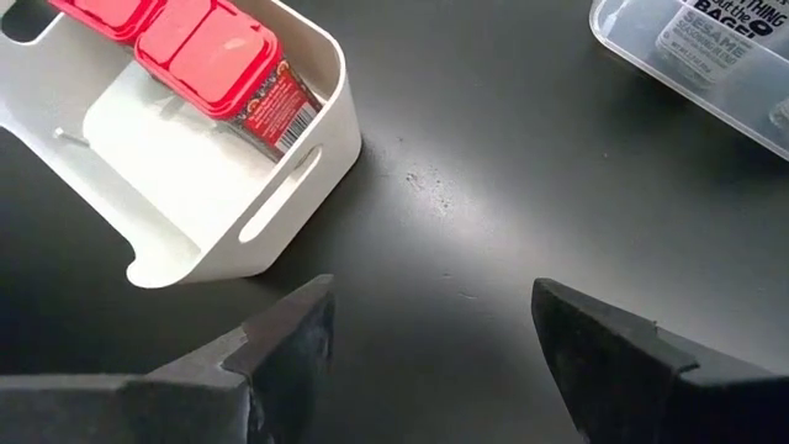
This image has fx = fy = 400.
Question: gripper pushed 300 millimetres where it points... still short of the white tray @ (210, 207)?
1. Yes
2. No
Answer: 2. No

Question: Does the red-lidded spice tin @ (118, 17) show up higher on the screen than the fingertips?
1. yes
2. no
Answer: 1. yes

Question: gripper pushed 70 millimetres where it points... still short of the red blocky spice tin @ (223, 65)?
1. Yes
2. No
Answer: 1. Yes

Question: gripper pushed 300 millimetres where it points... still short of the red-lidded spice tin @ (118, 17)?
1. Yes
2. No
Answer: 2. No

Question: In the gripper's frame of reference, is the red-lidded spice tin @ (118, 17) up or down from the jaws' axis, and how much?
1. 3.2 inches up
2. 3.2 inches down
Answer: 1. 3.2 inches up

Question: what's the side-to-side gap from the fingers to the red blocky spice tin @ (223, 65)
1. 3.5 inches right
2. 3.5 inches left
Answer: 2. 3.5 inches left

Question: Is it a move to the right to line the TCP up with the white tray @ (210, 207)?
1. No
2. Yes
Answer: 1. No

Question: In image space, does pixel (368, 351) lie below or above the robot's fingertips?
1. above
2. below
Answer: 2. below

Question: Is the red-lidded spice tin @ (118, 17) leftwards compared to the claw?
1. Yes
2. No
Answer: 1. Yes

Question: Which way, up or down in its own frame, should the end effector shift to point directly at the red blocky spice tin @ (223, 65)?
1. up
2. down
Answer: 1. up

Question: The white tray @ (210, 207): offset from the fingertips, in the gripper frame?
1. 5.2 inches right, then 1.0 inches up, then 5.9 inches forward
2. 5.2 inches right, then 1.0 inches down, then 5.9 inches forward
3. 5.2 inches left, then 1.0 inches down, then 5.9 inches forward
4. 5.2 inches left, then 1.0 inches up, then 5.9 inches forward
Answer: 3. 5.2 inches left, then 1.0 inches down, then 5.9 inches forward

